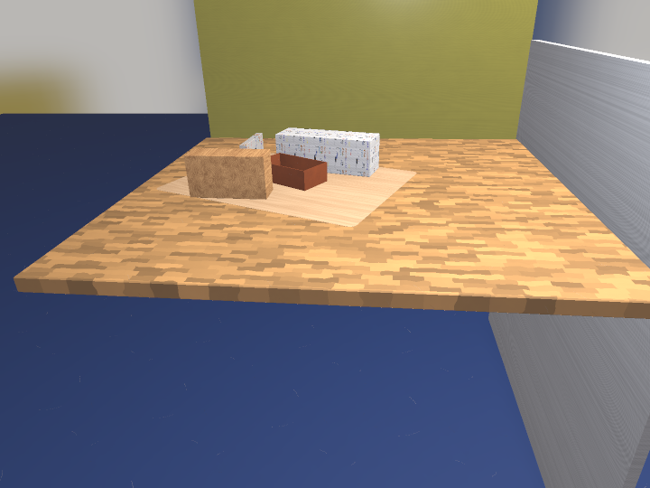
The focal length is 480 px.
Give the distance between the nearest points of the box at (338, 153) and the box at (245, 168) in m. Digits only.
0.162
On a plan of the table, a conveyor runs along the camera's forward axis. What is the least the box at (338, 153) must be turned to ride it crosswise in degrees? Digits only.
21
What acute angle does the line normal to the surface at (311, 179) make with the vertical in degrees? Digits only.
90
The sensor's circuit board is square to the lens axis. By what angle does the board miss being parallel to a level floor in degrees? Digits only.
64
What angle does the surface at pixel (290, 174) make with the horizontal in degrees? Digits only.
90
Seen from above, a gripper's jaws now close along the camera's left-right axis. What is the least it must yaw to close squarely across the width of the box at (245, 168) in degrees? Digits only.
82
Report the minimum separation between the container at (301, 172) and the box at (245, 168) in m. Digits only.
0.038
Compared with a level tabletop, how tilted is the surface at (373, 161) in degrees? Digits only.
90
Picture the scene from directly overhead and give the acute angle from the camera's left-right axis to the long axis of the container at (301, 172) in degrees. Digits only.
38
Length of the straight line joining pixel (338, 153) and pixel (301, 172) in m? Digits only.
0.148
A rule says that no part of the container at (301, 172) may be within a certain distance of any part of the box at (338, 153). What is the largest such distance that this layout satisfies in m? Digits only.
0.016
